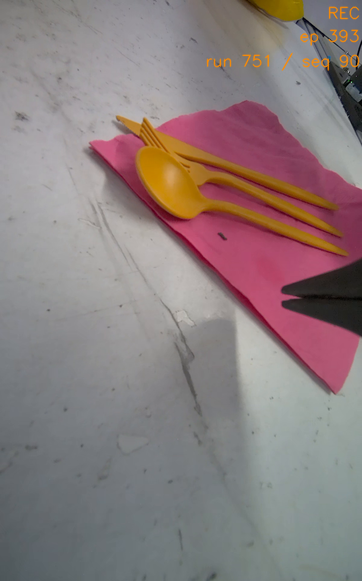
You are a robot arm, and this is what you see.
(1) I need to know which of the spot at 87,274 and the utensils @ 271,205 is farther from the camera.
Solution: The utensils @ 271,205
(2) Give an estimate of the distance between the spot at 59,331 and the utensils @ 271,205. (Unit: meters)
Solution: 0.161 m
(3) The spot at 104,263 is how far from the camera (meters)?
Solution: 0.099 m
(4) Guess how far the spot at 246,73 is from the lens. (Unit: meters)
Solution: 0.246 m
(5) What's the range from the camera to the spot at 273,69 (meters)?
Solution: 0.287 m
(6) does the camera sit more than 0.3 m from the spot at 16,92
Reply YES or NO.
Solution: NO
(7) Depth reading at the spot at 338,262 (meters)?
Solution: 0.170 m
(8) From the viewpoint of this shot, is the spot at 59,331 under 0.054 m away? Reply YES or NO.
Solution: NO
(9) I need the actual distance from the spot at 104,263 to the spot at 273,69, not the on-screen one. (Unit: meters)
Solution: 0.390 m
